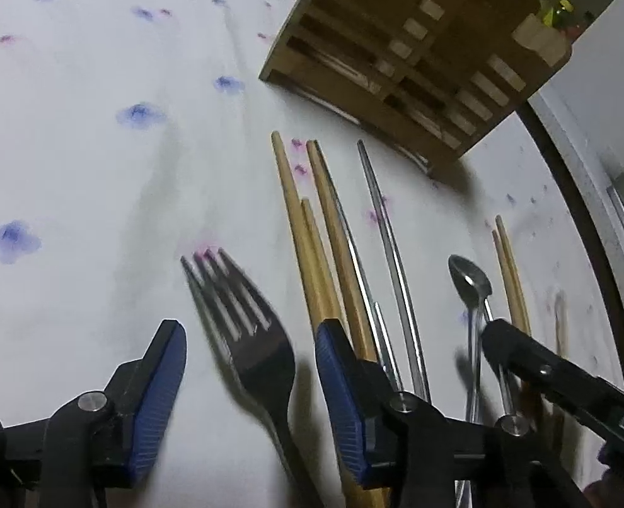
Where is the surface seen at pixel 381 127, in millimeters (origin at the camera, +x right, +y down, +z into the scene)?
(46, -79, 235)

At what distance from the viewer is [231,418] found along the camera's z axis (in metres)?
0.117

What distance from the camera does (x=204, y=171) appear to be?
15.6cm

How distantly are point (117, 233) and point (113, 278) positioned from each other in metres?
0.017

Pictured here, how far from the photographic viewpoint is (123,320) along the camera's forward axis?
11.2cm

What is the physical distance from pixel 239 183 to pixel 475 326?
0.156 meters

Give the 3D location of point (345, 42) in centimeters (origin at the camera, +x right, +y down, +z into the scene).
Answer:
(2.2, -11.3, 18.9)

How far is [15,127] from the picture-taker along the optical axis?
0.114m

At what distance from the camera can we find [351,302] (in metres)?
0.166

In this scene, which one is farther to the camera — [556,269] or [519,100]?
[556,269]

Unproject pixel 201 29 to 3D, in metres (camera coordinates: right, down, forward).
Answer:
(-0.064, -0.138, 0.204)

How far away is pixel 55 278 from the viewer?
10.4 cm

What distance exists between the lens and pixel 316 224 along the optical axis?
178 millimetres

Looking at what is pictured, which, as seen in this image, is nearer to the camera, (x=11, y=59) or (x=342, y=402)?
(x=342, y=402)

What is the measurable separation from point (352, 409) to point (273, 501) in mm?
58

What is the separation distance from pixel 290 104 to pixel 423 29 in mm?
87

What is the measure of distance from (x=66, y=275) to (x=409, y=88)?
20.0cm

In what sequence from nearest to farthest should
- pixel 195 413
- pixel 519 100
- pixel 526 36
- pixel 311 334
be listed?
pixel 195 413 < pixel 311 334 < pixel 526 36 < pixel 519 100

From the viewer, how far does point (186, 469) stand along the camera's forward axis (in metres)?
0.102

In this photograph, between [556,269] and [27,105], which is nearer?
[27,105]

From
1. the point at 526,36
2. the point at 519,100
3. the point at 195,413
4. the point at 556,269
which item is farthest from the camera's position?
the point at 556,269

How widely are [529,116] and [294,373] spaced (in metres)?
0.607

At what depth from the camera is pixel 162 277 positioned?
126 mm
